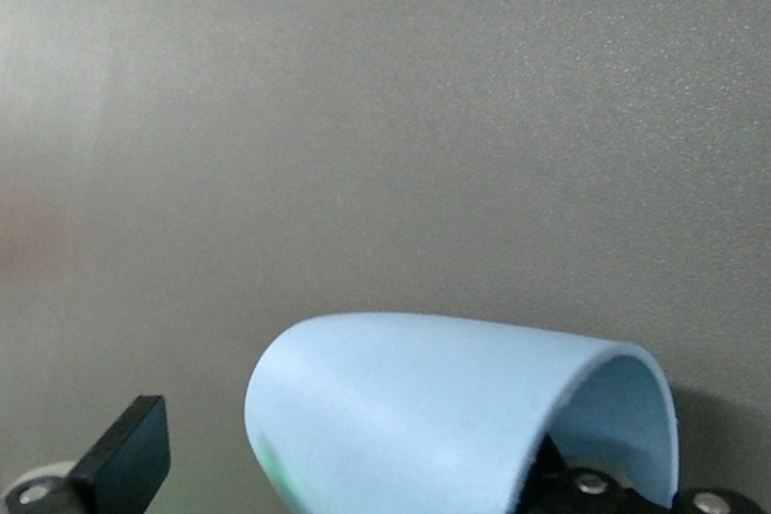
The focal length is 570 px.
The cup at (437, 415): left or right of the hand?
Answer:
Right
